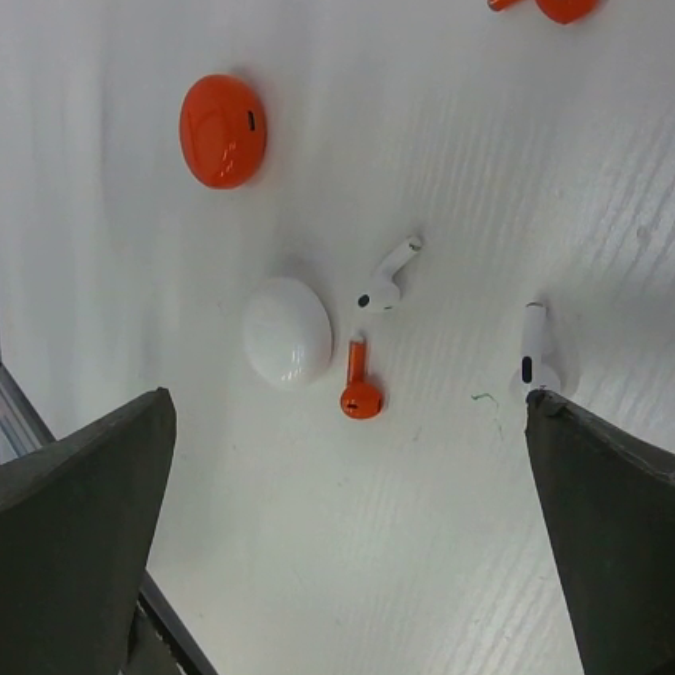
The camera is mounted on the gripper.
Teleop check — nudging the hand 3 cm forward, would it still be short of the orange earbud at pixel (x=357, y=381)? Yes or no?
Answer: yes
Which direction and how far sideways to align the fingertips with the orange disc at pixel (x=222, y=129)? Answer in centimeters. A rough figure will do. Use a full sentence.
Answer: To line the gripper up with the orange disc at pixel (x=222, y=129), it needs to move 5 cm to the left.
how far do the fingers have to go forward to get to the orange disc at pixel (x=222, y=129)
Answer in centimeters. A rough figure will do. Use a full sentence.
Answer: The remaining forward travel before the fingers are even with the orange disc at pixel (x=222, y=129) is 15 cm.
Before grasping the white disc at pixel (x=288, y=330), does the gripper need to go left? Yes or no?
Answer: yes
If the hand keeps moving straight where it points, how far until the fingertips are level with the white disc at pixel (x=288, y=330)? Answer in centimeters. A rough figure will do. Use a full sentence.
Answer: To be level with the white disc at pixel (x=288, y=330), the gripper must still advance 8 cm.
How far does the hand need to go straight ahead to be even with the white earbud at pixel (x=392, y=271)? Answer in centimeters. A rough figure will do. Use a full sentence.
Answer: The remaining forward travel before the fingers are even with the white earbud at pixel (x=392, y=271) is 8 cm.
